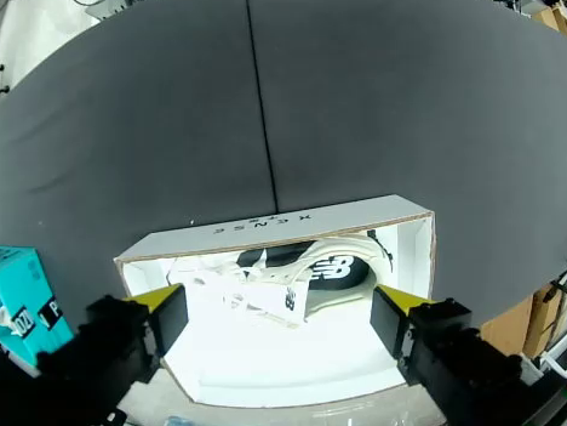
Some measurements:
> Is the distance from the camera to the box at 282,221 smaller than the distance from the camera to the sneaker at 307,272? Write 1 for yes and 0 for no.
0
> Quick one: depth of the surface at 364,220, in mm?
Its depth is about 267 mm.
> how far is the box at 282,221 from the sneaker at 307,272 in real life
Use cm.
Roughly 7.5 cm in a straight line.
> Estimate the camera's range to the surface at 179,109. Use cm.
Depth: 31.5 cm.
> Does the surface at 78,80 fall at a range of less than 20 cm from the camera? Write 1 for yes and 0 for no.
0
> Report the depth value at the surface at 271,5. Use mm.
Estimated at 276 mm.
